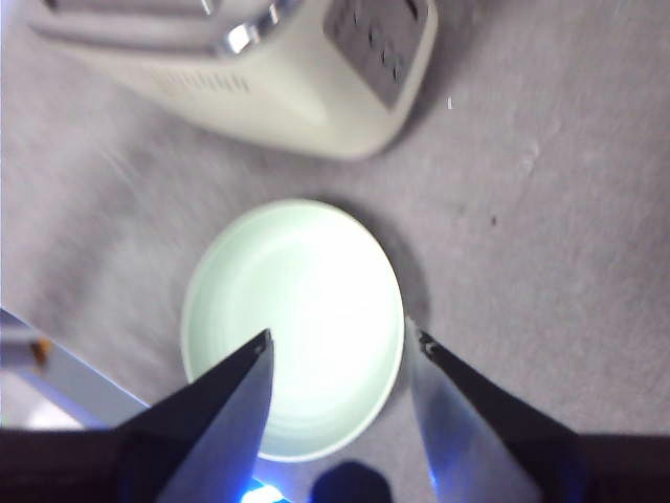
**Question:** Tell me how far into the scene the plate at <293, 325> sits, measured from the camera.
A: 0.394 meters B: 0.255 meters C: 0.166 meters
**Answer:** A

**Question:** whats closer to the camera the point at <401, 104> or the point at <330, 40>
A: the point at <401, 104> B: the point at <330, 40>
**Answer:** B

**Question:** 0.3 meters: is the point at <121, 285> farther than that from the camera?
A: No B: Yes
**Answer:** B

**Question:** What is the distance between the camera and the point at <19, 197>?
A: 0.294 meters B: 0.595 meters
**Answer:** B

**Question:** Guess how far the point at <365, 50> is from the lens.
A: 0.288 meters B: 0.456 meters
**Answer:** A

